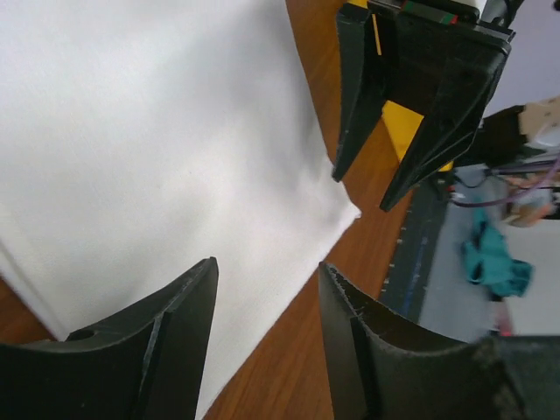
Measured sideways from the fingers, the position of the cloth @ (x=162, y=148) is 6.3 cm left.
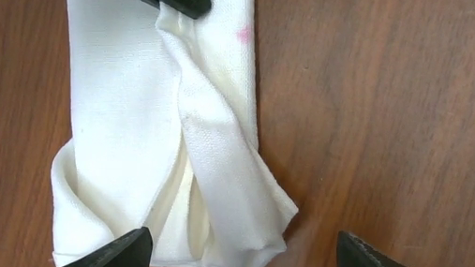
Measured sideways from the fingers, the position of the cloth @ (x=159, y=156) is 4.8 cm left.
